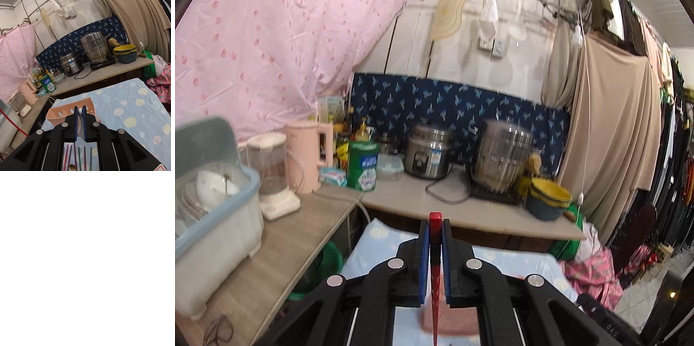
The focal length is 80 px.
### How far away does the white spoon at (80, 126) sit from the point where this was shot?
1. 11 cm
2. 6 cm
1.

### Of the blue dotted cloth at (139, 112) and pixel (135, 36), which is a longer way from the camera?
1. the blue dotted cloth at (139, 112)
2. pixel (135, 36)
2.

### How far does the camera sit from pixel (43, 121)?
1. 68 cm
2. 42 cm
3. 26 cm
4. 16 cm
1.

